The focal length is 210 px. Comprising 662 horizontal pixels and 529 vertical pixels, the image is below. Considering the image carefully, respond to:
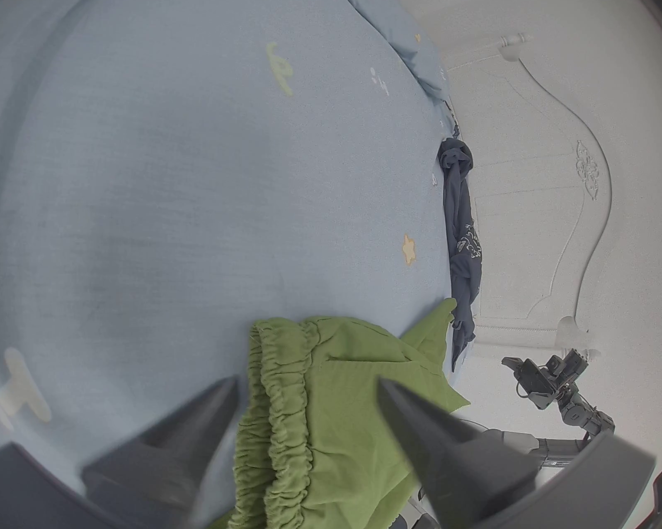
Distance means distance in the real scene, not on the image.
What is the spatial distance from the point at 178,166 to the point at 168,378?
0.088m

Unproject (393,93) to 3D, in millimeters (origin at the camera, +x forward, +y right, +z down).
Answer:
(284, 104, -269)

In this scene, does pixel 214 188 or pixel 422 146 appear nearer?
pixel 214 188

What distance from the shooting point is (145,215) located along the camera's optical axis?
0.206 feet

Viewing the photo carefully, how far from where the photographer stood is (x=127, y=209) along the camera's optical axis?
2.27 inches

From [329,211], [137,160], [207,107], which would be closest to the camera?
[137,160]

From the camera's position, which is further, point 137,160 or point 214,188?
point 214,188

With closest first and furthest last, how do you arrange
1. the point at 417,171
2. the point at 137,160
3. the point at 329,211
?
the point at 137,160, the point at 329,211, the point at 417,171

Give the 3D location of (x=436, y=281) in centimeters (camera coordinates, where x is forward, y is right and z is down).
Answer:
(35.1, 18.0, 2.7)

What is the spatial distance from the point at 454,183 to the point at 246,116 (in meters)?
0.528

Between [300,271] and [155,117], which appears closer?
[155,117]

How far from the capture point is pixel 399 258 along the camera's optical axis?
0.233 meters

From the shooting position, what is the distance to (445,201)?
46.0cm

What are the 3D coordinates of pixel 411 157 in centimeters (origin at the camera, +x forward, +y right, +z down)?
(30.0, 12.4, -16.1)

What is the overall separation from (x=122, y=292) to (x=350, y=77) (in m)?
0.270

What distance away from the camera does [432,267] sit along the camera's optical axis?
0.333 meters

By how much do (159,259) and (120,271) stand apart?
0.016m

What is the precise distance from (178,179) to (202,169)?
0.012 meters

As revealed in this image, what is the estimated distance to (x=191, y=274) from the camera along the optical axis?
77mm

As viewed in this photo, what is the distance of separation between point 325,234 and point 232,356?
9.2 cm

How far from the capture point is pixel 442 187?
1.482 ft

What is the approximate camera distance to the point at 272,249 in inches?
4.28

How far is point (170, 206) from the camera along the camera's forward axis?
0.232 feet
